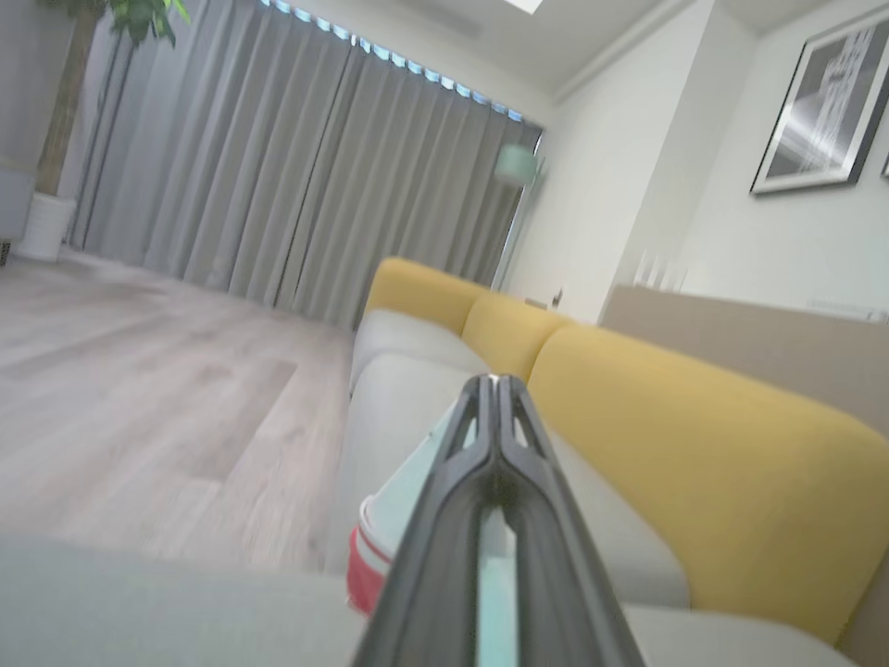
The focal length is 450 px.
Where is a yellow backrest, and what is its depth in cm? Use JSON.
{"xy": [754, 473], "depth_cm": 77.4}
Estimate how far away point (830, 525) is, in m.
0.73
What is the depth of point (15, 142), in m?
2.24
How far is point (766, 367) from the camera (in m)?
1.17
